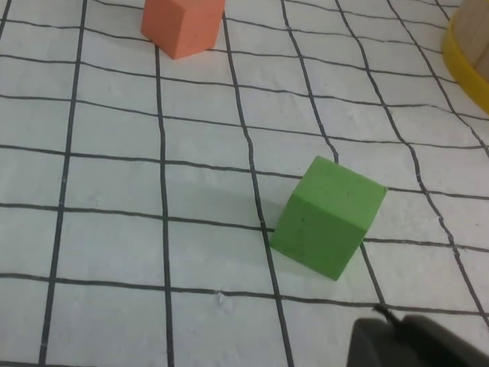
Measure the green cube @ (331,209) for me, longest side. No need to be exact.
About 2 inches.

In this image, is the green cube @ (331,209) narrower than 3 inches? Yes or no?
Yes.

